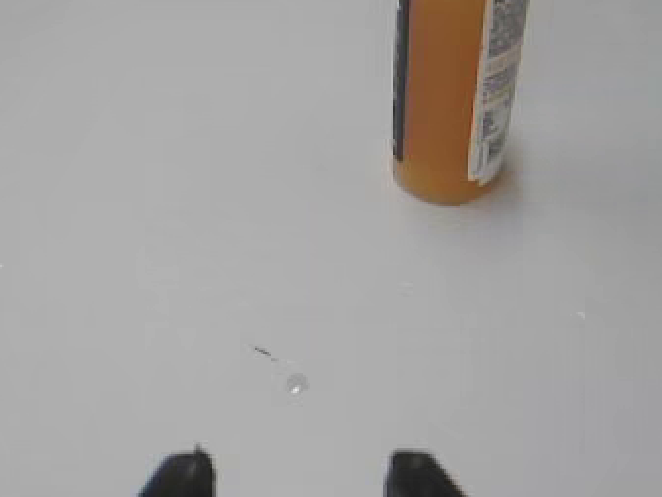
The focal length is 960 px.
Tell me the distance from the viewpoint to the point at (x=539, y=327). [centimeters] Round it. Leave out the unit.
41
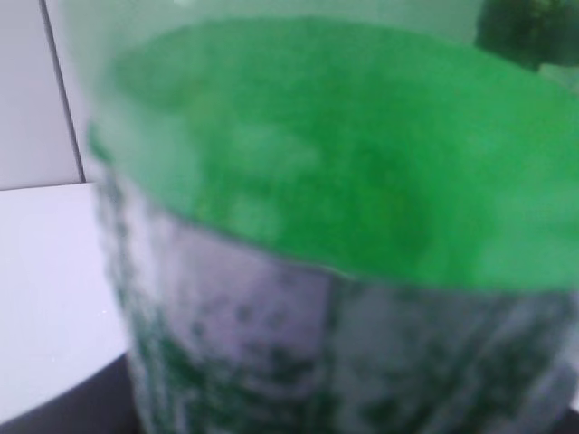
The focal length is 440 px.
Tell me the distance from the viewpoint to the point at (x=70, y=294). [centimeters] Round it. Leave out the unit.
22
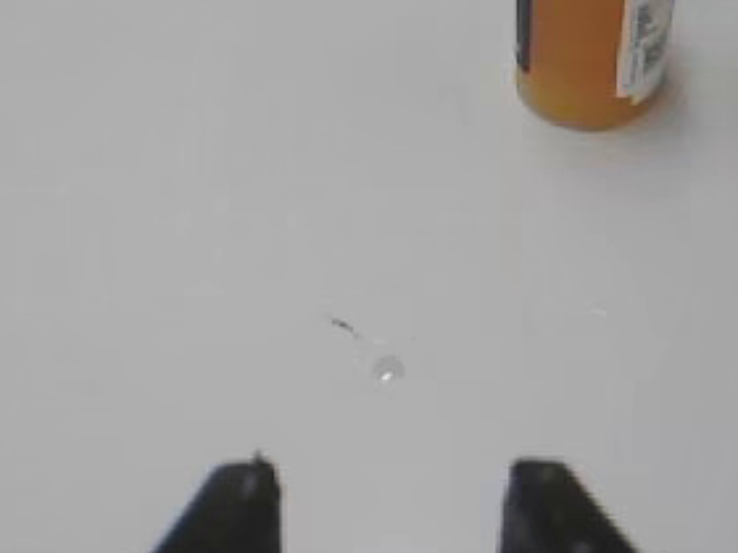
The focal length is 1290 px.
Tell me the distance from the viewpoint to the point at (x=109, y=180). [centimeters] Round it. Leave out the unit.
45
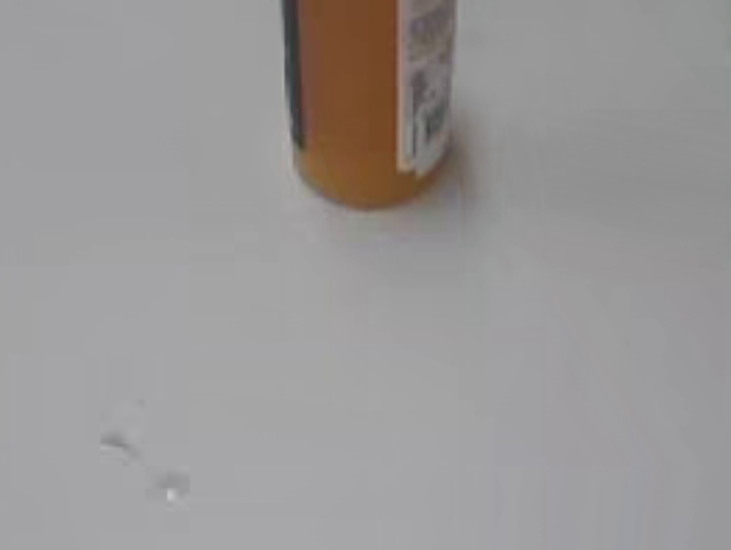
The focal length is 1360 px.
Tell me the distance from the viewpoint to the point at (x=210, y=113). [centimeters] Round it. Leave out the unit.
48
